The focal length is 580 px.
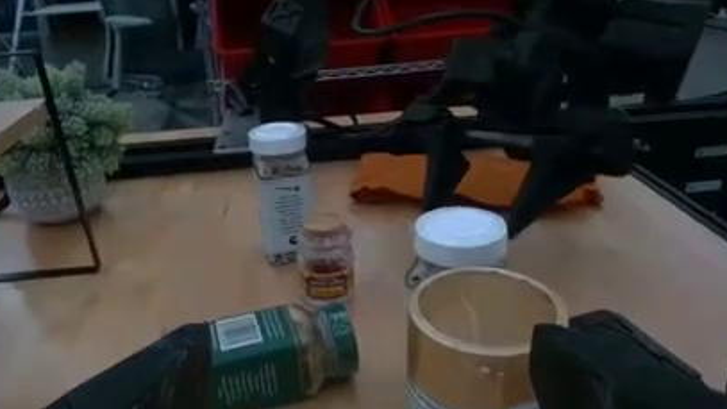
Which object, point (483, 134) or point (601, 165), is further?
point (483, 134)

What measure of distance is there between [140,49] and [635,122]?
9.550 ft

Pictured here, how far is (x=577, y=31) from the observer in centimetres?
46.5

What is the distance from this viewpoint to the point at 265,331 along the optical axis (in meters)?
0.32

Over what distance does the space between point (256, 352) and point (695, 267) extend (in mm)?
340

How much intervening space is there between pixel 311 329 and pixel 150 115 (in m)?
2.96

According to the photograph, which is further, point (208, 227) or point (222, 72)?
point (222, 72)

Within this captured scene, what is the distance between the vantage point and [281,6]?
61.6 cm

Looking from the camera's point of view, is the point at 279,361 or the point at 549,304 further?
the point at 279,361

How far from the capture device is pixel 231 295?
0.43m

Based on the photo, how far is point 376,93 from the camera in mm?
2009

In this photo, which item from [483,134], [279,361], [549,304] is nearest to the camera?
[549,304]

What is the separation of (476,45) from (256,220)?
0.822ft

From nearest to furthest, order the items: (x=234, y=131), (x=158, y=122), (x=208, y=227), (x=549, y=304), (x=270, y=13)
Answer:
1. (x=549, y=304)
2. (x=208, y=227)
3. (x=270, y=13)
4. (x=234, y=131)
5. (x=158, y=122)

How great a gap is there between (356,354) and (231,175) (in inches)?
15.04

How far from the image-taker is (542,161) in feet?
1.42

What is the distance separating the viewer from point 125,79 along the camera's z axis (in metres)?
3.03

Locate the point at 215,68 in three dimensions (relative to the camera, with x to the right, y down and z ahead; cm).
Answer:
(-50.5, -45.7, 196.9)

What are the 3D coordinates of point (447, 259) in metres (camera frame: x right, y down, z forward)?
(0.039, 0.026, 0.274)

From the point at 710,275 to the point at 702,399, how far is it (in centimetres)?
41.8

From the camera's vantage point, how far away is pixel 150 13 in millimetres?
3135

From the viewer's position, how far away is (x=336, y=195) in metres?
0.60

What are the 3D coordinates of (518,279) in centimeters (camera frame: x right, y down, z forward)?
(6.1, 3.0, 23.4)
